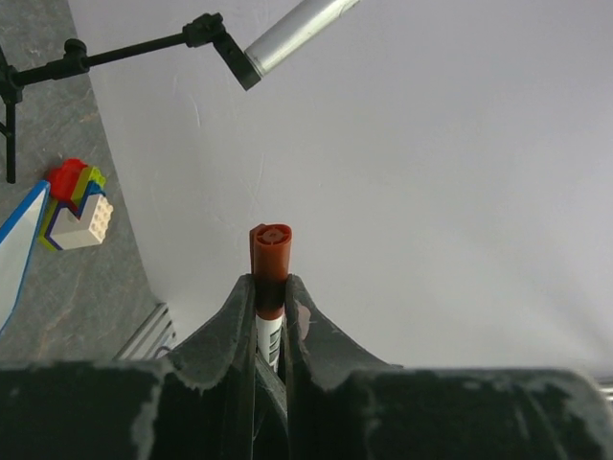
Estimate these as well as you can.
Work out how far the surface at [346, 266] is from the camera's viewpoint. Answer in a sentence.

The z-distance from the camera to the surface at [346, 266] is 81.6 cm.

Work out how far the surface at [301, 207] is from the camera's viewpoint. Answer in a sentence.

The z-distance from the camera to the surface at [301, 207] is 78.6 cm.

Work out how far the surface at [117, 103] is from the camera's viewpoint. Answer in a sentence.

The z-distance from the camera to the surface at [117, 103] is 73.7 cm.

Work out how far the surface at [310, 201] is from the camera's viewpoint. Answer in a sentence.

The z-distance from the camera to the surface at [310, 201] is 78.3 cm.

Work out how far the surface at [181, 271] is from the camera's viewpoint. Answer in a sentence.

The z-distance from the camera to the surface at [181, 271] is 83.3 cm.

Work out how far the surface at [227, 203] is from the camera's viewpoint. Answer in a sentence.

The z-distance from the camera to the surface at [227, 203] is 79.0 cm.

